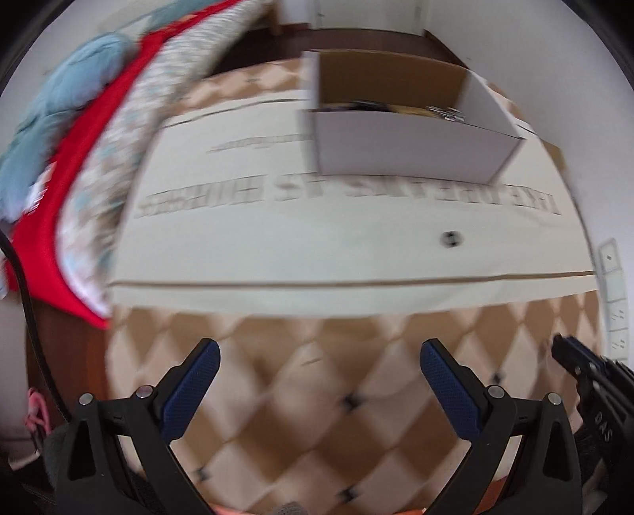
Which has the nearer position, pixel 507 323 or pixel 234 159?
pixel 507 323

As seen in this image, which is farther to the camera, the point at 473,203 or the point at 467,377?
the point at 473,203

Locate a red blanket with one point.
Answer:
(69, 155)

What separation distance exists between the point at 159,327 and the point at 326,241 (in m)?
0.158

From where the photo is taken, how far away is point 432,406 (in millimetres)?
140

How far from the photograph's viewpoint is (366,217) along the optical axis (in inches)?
7.34

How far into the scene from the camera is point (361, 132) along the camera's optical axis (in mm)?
151

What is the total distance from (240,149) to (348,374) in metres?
0.229

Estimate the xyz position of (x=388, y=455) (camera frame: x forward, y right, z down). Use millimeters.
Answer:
(131, 50, 135)

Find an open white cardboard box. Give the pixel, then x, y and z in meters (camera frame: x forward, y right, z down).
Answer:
(408,147), at (0.162, 0.069, -0.094)

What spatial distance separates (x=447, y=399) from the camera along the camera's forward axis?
0.254 feet

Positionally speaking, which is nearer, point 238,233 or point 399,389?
point 399,389

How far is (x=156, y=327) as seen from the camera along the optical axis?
170 mm

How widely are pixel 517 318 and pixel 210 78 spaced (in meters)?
0.526

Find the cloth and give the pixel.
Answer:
[297, 396]

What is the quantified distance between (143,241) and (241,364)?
0.158 m

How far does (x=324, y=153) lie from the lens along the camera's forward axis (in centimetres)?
17.5

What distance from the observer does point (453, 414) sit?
7.0 cm

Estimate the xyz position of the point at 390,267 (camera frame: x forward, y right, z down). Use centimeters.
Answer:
(17.3, 5.2, 0.0)

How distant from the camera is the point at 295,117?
23.0 centimetres
